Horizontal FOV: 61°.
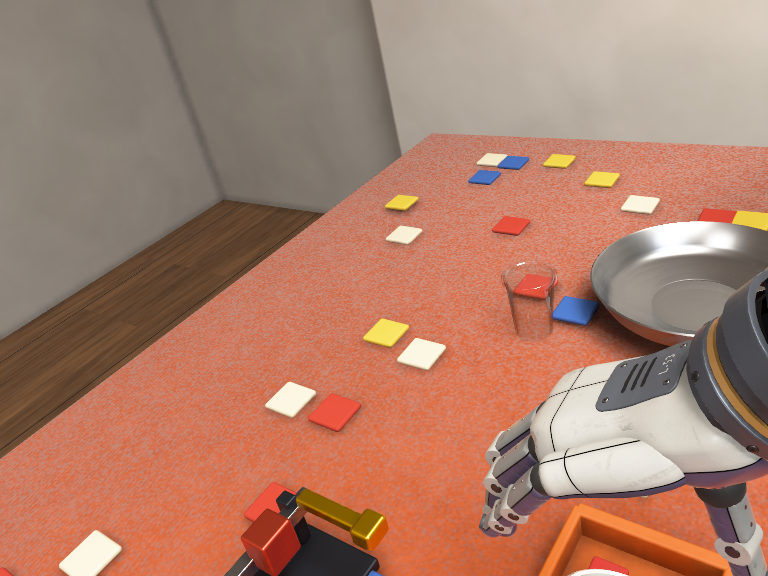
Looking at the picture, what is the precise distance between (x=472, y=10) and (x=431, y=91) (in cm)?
31.6

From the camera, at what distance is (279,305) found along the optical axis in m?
1.053

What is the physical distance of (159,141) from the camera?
317.5 cm

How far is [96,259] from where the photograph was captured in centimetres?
301.5

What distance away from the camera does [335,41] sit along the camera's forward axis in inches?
100.07

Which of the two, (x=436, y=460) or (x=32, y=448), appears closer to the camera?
(x=436, y=460)

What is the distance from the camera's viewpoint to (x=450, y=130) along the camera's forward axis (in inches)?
89.72

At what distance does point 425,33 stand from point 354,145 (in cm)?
73.8

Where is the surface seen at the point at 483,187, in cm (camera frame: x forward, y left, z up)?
(126.4, -19.1, 19.3)

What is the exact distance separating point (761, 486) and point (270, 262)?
829 millimetres

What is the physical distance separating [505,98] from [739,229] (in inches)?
52.15

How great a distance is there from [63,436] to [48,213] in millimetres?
2225

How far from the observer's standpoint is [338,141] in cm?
282.4

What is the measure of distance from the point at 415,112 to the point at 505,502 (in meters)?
2.128

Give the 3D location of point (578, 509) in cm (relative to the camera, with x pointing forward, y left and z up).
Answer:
(59.1, -17.5, -19.9)

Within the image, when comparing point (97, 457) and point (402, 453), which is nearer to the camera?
point (402, 453)

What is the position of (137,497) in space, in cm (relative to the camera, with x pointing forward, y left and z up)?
(76.1, 28.5, -24.2)

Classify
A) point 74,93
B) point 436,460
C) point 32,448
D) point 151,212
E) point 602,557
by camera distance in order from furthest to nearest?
point 151,212
point 74,93
point 32,448
point 436,460
point 602,557

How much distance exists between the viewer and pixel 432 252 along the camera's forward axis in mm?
1095

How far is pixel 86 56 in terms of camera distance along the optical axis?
2.820 m

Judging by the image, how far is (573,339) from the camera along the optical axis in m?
0.838

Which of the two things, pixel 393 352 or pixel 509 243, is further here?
pixel 509 243

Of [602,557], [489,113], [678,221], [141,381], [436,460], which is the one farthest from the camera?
[489,113]
